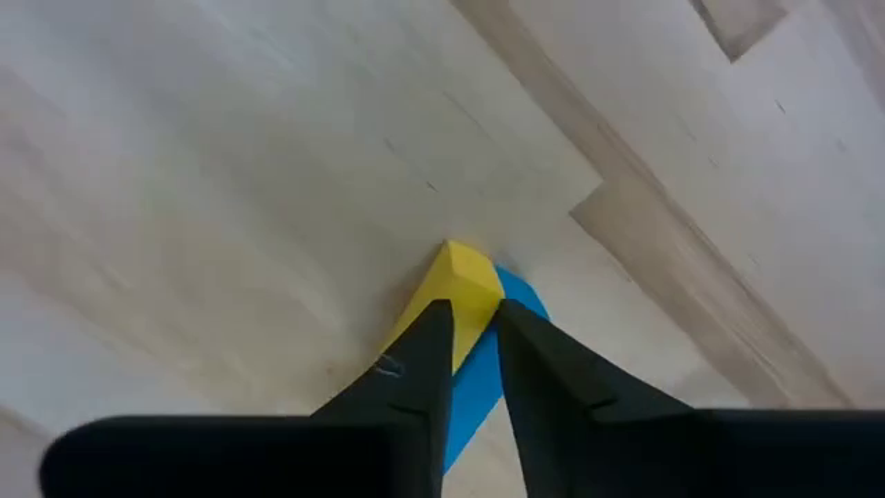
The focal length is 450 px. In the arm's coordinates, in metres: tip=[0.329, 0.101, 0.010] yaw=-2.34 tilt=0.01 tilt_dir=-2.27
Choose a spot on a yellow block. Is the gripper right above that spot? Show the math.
Yellow block: at (462, 281)
Where the gripper would land: (483, 315)
Error right in the image ≈ -0.006 m
Error up in the image ≈ 0.009 m
Image right, in the arm's axes = (cos(yaw), sin(yaw)) = (cos(-2.34), sin(-2.34)) = (-0.696, -0.718)
Image up, in the arm's axes = (-sin(yaw), cos(yaw)) = (0.718, -0.696)
Move = error right · image right + error up · image up = -0.006 · (-0.696, -0.718) + 0.009 · (0.718, -0.696) = (0.011, -0.002) m
New position = tip + move = (0.329, 0.101) + (0.011, -0.002) = (0.340, 0.099) m
Distance to move = √(0.011² + (-0.002)²) = 0.011 m
Lined up (within 0.02 m)? 0.011 < 0.02, so yes
